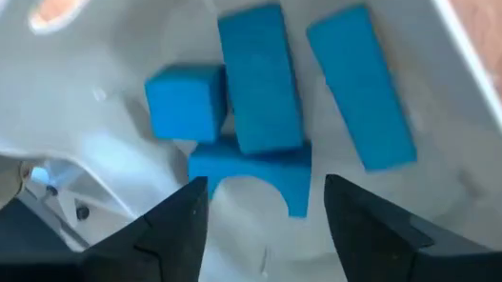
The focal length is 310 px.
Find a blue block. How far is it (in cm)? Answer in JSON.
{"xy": [341, 35], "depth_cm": 12.3}
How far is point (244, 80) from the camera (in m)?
0.138
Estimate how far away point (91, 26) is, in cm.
12.6
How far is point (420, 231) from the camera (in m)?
0.065
